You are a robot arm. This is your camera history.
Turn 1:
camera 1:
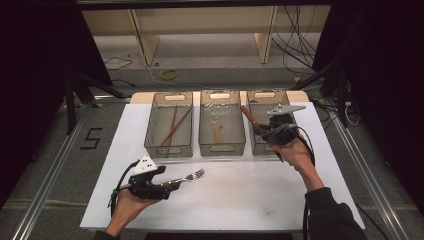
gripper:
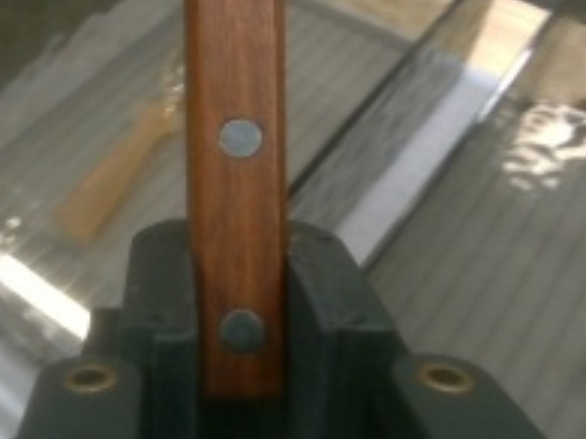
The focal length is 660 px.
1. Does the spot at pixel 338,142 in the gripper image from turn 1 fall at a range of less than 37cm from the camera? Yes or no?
Yes
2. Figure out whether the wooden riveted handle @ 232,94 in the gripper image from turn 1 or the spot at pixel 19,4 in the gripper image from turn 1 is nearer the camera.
wooden riveted handle @ 232,94 in the gripper image from turn 1
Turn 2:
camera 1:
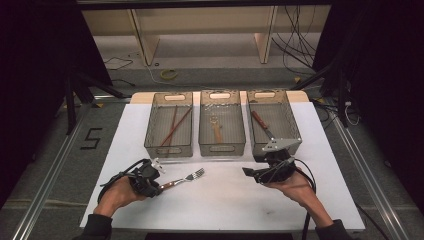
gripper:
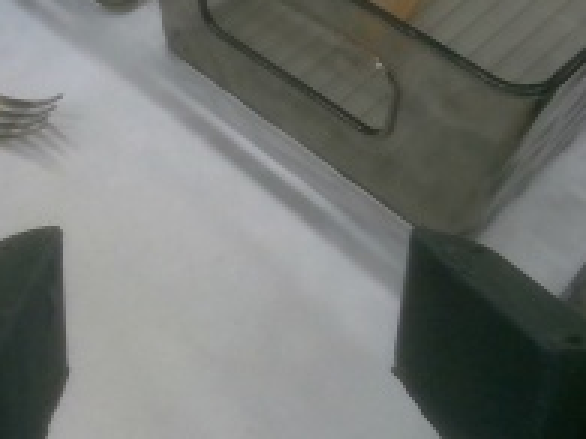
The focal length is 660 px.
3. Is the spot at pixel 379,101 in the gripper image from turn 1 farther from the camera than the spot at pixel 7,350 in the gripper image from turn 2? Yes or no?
Yes
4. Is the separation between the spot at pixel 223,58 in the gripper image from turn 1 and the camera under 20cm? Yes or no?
Yes
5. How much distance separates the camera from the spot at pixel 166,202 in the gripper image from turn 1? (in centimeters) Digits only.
28.4
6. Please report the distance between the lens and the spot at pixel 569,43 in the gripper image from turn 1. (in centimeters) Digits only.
32.2
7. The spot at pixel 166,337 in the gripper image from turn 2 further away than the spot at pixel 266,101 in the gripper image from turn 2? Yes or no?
No
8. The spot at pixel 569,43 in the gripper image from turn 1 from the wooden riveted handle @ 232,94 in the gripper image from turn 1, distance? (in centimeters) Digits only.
27.3
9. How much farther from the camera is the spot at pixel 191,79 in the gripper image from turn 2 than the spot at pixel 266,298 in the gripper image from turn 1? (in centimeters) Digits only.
17.9
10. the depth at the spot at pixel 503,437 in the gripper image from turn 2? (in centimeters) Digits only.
8.1
